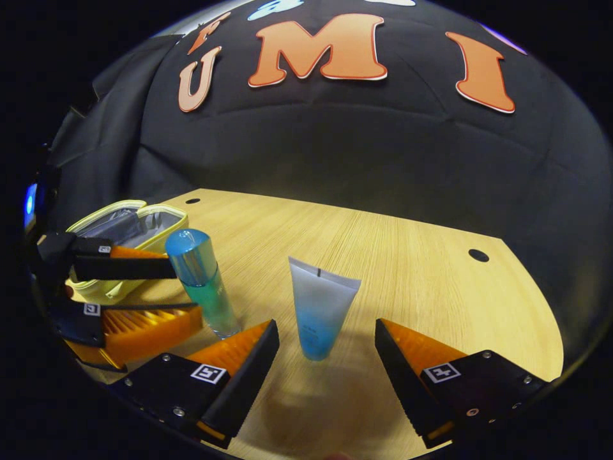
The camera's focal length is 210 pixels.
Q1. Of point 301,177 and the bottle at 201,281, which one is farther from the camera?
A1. point 301,177

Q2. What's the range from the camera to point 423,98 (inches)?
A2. 10.8 in

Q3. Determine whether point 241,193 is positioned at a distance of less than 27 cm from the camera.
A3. no

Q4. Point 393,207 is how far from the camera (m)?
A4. 0.458 m

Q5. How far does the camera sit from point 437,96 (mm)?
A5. 258 mm

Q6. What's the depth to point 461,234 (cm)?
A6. 38.2 cm

